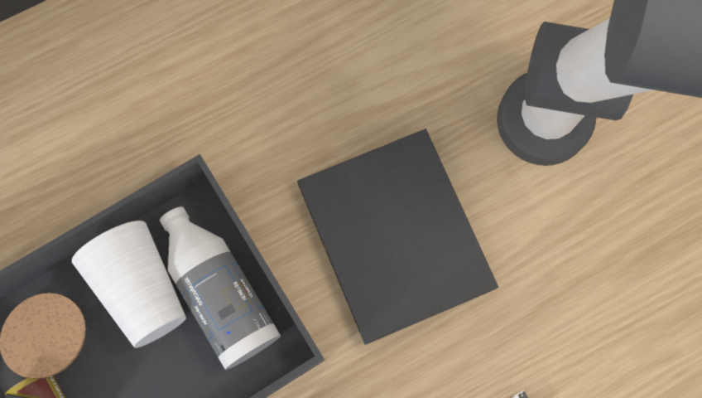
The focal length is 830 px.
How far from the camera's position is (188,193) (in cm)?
97.7

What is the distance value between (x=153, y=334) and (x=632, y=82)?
1.890ft

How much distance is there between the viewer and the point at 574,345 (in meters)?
0.945

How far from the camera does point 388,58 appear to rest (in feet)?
3.343

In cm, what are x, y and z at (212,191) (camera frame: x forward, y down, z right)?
(97.7, -0.8, -16.3)

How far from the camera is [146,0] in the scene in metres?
1.033

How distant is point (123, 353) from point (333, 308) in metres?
0.241

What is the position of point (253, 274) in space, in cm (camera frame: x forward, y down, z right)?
(95.7, 8.6, -11.2)

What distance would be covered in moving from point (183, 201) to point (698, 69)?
2.072ft

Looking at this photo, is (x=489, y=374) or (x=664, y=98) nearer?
(x=489, y=374)

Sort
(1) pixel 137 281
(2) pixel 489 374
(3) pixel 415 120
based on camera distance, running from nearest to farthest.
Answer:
(1) pixel 137 281
(2) pixel 489 374
(3) pixel 415 120

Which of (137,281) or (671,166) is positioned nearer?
(137,281)

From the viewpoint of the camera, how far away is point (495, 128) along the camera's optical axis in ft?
3.282

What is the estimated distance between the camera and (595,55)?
2.148 feet

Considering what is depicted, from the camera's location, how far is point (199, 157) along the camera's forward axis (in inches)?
35.91

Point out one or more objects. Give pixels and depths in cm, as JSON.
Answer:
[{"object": "coaster", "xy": [42, 336], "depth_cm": 88.9}, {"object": "box", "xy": [396, 235], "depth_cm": 94.1}, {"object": "bottle", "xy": [217, 291], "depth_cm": 88.3}, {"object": "cup", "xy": [131, 282], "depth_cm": 87.2}]

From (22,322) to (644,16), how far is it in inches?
27.97

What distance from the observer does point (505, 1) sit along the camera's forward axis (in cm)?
103.7
